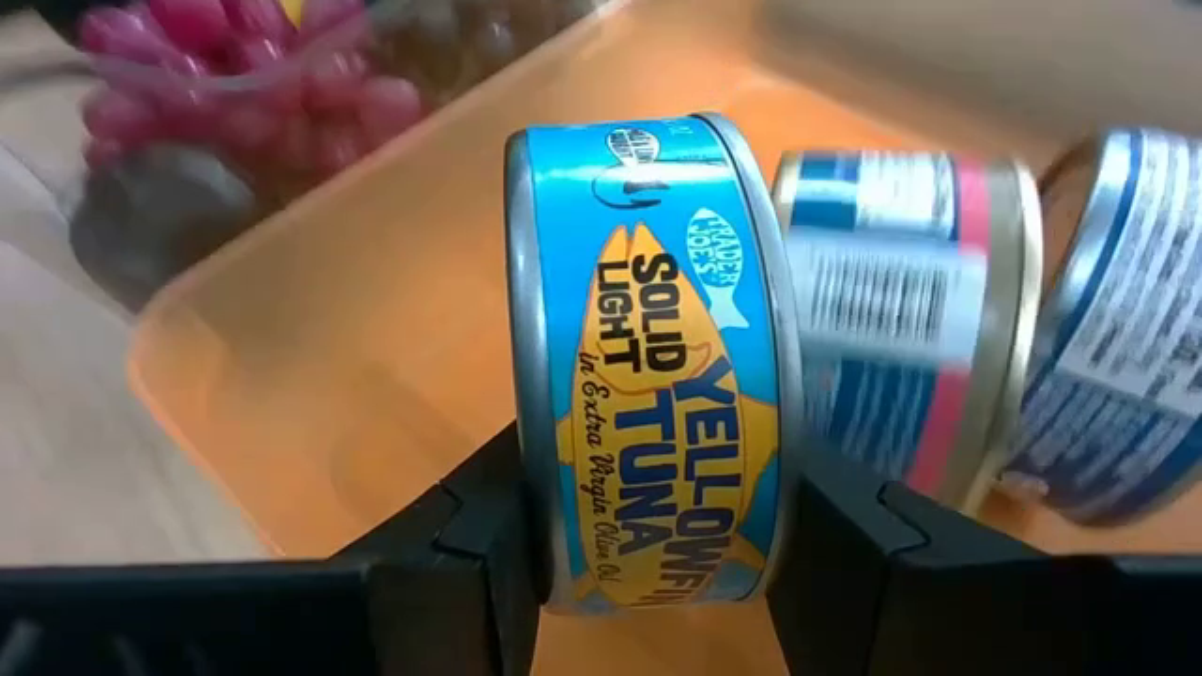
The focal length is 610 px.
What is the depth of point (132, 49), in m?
0.172
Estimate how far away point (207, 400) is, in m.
0.123
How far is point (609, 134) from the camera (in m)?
0.086
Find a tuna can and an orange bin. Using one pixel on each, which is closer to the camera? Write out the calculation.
Tuna can: pixel (1109, 444), depth ≈ 10.7 cm
Orange bin: pixel (320, 363), depth ≈ 15.6 cm
Comparison: 10.7 < 15.6
Answer: tuna can
